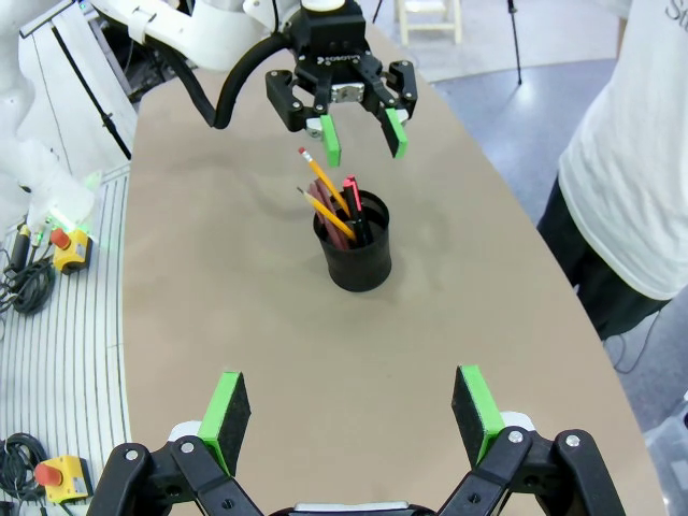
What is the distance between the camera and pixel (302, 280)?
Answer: 0.504 meters.
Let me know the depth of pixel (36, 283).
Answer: 0.719 meters.
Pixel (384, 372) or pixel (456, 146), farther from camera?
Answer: Pixel (456, 146).
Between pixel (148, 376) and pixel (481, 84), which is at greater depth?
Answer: Pixel (481, 84).
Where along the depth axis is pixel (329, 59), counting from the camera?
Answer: 0.338 meters.
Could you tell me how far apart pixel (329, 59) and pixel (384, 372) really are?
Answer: 0.335 meters.
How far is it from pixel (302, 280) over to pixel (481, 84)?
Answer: 2.196 meters.
